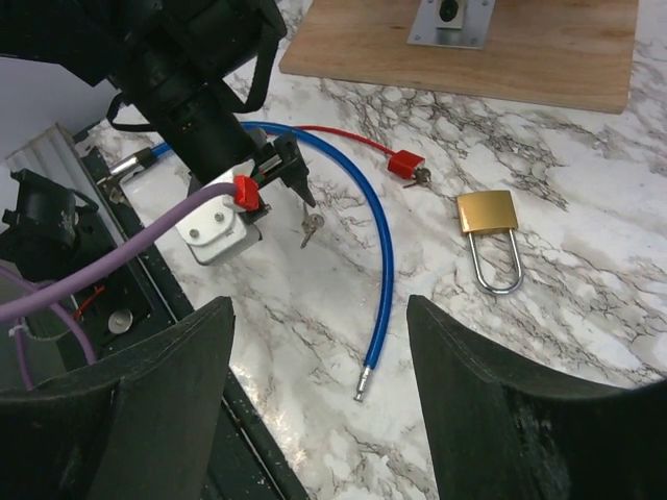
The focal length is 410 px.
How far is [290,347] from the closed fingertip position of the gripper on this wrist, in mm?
286

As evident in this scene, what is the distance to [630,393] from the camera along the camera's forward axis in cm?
4.1

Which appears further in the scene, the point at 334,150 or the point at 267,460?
the point at 334,150

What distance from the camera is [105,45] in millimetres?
236

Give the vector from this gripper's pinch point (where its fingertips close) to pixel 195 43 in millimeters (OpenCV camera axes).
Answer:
(-85, -155, 113)

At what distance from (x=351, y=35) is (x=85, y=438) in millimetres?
622

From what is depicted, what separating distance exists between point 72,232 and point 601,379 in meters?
0.521

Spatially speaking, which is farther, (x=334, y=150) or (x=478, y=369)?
(x=334, y=150)

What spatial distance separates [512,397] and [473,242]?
37.9cm

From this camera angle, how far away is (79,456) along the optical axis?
60mm

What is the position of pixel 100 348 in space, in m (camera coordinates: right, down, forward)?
(-0.265, 0.108, 0.456)

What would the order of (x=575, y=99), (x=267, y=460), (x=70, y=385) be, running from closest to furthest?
(x=70, y=385)
(x=267, y=460)
(x=575, y=99)

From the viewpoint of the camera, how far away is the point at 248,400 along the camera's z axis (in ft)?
1.347

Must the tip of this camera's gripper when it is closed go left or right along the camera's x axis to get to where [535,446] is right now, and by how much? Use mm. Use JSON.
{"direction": "right", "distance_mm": 33}

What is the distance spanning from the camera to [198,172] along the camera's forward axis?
0.321 metres

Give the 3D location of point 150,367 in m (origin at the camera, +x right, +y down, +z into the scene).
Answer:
(-0.039, 0.024, 0.085)

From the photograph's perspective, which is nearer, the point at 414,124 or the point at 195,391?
the point at 195,391

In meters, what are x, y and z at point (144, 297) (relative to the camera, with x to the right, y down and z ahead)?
(-0.223, 0.052, 0.472)

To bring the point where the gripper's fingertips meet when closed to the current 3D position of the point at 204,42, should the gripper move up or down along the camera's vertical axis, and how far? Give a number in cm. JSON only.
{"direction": "up", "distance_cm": 15.5}

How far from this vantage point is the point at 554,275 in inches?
15.80

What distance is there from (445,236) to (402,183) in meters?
0.084

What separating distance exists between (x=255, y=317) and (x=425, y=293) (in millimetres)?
182

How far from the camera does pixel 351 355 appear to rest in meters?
0.406

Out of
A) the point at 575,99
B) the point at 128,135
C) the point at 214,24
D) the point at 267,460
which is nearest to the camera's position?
the point at 214,24

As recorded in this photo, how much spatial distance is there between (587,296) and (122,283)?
1.652 ft

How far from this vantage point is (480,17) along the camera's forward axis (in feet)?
1.781

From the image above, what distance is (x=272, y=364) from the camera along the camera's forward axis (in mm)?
417
